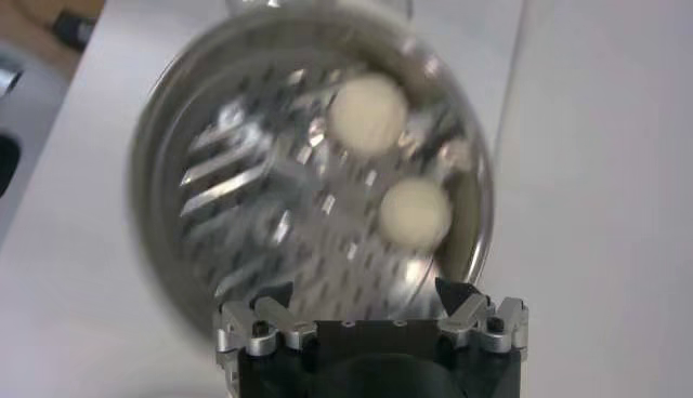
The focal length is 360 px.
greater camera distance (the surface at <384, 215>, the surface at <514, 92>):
surface at <514, 92>
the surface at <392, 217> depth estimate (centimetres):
34.6
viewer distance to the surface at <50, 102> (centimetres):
81.0
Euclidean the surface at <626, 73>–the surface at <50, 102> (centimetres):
118.2
